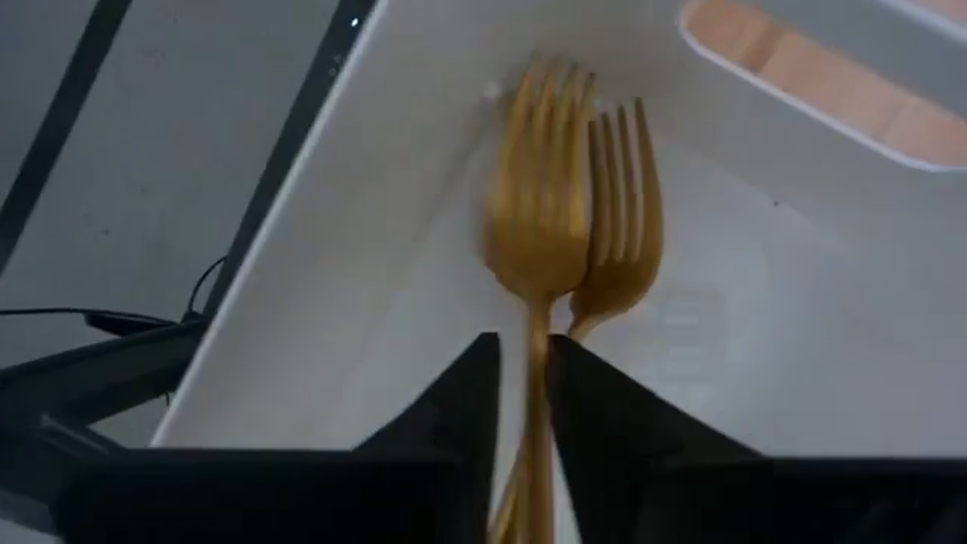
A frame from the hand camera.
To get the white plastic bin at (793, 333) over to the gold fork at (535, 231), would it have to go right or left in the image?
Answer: left
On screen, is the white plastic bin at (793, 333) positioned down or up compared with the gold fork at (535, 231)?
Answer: down
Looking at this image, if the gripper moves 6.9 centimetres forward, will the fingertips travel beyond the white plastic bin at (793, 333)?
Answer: yes
